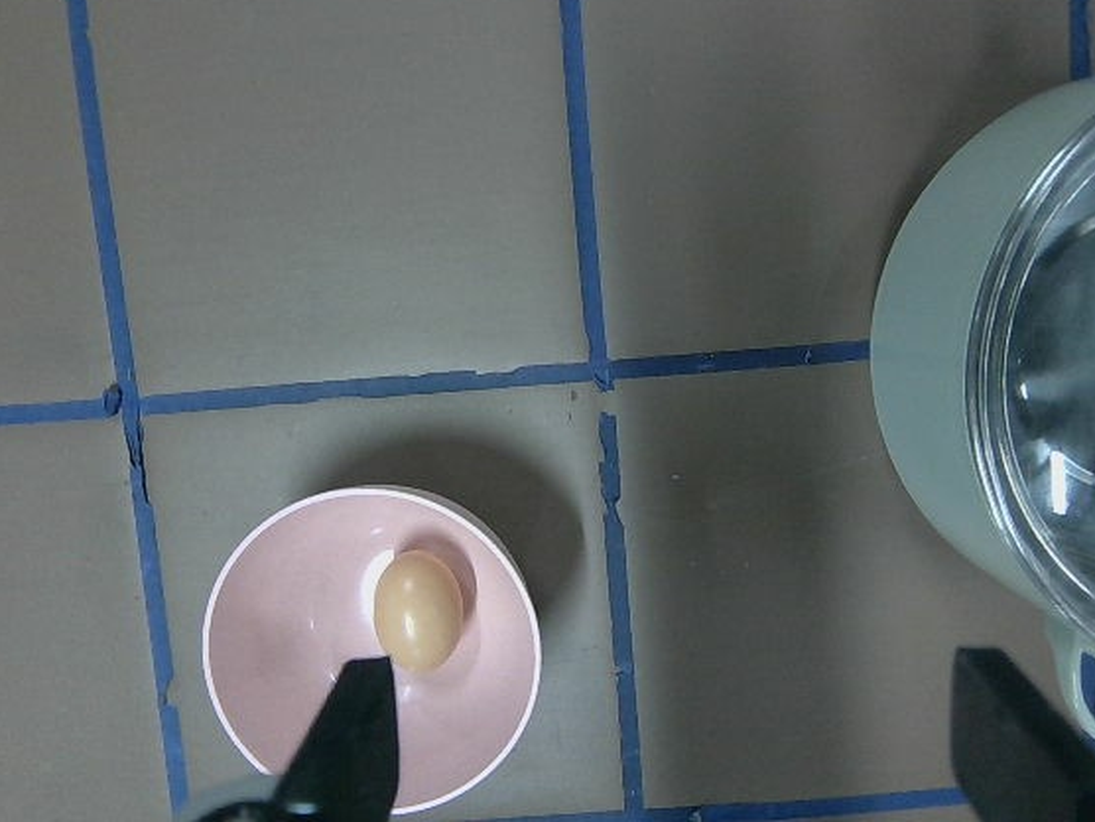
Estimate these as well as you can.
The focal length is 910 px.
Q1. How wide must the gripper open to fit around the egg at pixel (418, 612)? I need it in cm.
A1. About 4.3 centimeters

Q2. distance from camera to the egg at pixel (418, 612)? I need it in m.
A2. About 0.431 meters

